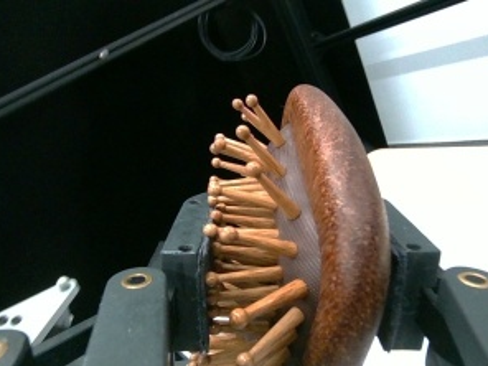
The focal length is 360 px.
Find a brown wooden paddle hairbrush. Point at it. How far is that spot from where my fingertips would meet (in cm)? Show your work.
Where the fingertips would meet: at (279, 218), depth ≈ 11.2 cm
Brown wooden paddle hairbrush: at (297, 229), depth ≈ 8.9 cm
Forward = object depth - fingertip depth = 8.9 - 11.2 = -2.3 cm
Right of the fingertips ≈ 0.3 cm
Down from the fingertips ≈ 0.2 cm
Distance = sqrt(forward^2 + right^2 + down^2) = sqrt((-2.3)^2 + 0.3^2 + 0.2^2) = 2.3 cm
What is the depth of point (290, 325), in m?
0.080
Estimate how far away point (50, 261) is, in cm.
113.3
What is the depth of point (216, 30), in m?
1.362
